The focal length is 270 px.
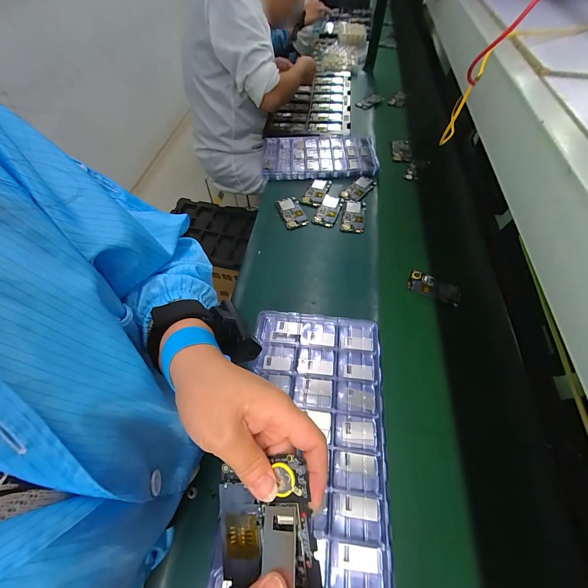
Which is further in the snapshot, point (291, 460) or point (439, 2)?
point (439, 2)

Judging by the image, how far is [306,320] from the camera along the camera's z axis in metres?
0.463

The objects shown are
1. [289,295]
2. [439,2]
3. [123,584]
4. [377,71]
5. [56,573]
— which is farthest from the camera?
[377,71]

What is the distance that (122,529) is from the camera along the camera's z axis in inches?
7.60

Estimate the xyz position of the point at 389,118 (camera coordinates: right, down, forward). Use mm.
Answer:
(305, -560, 868)

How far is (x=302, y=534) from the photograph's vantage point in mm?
171

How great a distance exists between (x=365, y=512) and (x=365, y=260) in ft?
1.602

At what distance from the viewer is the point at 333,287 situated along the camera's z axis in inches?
25.56

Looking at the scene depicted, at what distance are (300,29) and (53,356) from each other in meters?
1.186

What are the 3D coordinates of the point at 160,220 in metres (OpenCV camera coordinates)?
(-0.127, -0.070, 0.259)

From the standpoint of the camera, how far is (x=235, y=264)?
1.062 metres

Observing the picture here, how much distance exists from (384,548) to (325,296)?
1.433 feet

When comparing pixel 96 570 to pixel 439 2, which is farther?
pixel 439 2

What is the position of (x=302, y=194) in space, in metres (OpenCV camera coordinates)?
(0.025, -0.287, 0.781)

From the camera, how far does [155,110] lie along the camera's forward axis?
1066 mm

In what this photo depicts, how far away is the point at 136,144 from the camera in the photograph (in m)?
1.224

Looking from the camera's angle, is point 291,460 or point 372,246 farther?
point 372,246

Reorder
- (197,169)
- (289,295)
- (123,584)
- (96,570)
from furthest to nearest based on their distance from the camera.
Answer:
(197,169)
(289,295)
(123,584)
(96,570)

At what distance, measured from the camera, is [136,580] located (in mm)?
218

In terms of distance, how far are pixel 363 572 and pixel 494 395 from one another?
420mm

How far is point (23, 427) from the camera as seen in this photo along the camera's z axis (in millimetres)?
137

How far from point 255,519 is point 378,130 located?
3.254 ft

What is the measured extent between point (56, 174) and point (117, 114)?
1311mm
